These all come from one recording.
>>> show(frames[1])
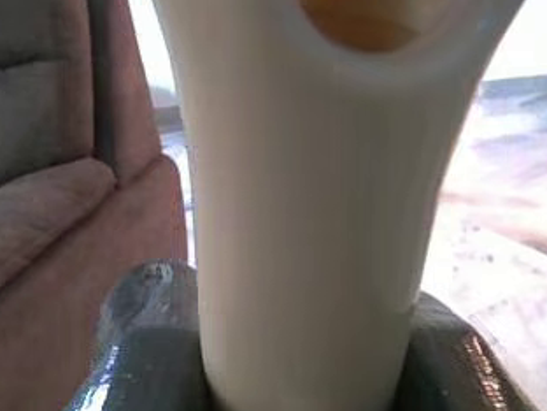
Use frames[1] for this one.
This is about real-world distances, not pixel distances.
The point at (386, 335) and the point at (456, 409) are 1 centimetre apart.
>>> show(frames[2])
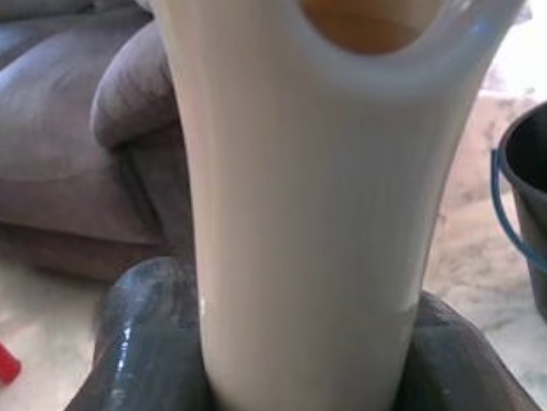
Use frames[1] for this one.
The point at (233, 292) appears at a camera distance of 6 centimetres.
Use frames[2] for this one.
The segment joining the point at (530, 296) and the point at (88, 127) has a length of 67 centimetres.
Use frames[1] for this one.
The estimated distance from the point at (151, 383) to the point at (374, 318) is 2 centimetres.
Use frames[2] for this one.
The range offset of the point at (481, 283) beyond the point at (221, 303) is 101 centimetres.
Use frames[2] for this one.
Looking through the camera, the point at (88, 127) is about 99 centimetres away.
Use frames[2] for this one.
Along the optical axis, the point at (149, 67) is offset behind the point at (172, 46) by 77 centimetres.
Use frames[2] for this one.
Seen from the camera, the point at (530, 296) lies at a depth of 103 centimetres.
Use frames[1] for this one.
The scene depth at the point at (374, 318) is 6 centimetres.
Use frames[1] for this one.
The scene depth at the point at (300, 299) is 6 centimetres.
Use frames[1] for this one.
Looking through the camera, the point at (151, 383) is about 6 centimetres away.
